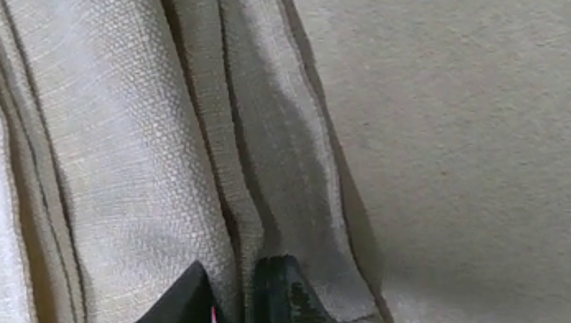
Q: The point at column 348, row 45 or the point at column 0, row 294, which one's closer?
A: point at column 348, row 45
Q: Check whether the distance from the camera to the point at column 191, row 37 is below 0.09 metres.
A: no
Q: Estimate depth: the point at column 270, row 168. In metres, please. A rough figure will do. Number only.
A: 0.15
